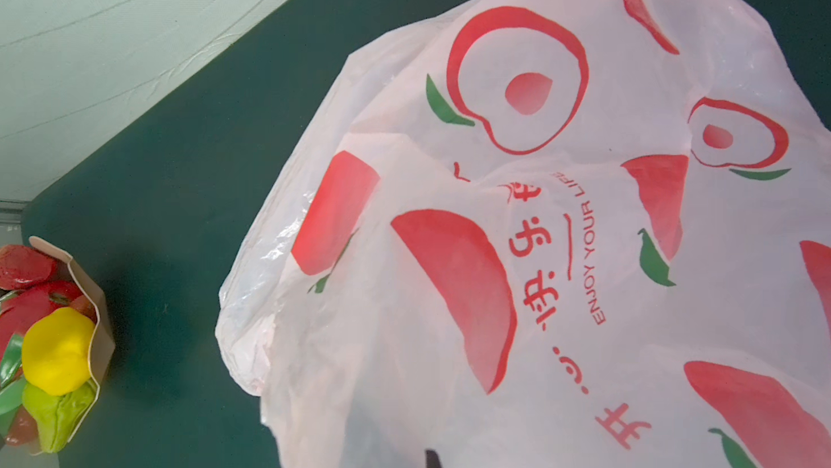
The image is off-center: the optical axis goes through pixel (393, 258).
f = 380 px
xyz of the lemon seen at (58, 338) relative to the camera, in cm, axes x right, y forward, z up. (-39.8, 43.2, -8.9)
